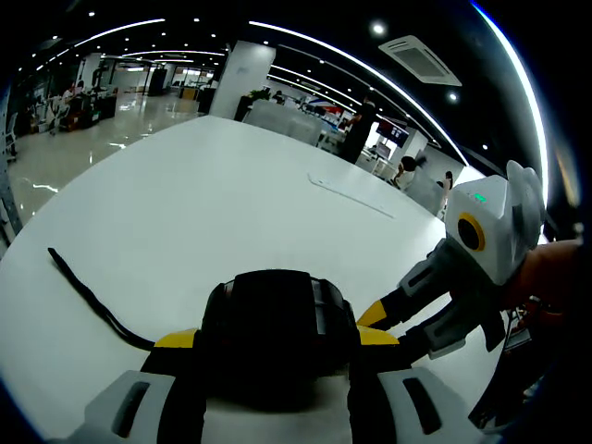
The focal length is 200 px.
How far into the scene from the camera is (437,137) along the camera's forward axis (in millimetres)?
4352

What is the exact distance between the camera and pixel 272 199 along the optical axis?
322mm

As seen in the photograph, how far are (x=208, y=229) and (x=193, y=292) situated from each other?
8.5cm

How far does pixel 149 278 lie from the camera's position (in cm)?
14.0

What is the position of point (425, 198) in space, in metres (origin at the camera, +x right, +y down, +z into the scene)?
(1.224, -0.315, 1.348)

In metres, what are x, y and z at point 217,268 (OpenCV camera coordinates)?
(-0.064, 0.033, 0.180)

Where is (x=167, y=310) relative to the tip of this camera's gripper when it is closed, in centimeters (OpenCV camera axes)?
(-9.7, 0.2, 1.3)

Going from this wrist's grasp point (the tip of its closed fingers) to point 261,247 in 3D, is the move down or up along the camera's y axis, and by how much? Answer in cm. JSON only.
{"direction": "up", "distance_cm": 4.4}

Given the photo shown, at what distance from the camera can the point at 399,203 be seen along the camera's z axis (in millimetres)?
701

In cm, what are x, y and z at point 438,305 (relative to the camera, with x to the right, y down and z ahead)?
(29.3, 13.4, 26.7)

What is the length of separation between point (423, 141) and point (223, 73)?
6.658m

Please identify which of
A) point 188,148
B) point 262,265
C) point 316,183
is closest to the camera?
point 262,265

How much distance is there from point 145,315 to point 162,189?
190mm

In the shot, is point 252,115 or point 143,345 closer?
point 143,345

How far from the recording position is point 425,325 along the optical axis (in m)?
0.117

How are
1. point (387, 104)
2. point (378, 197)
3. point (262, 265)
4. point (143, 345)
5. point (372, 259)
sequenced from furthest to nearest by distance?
point (387, 104), point (378, 197), point (372, 259), point (262, 265), point (143, 345)

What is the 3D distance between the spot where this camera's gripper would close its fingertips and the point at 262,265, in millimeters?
98

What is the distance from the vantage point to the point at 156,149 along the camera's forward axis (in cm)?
32.5

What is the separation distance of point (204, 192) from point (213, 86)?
19.723 feet

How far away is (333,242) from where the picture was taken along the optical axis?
0.950 feet

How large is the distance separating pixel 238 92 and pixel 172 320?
573.3 centimetres

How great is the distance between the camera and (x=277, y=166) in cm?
45.6

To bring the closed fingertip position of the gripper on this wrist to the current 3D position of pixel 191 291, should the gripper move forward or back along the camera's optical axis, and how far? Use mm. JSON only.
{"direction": "forward", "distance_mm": 35}

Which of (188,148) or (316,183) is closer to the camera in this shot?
(188,148)

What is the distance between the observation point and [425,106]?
10.790 ft

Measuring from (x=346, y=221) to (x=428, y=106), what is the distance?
5.666 metres
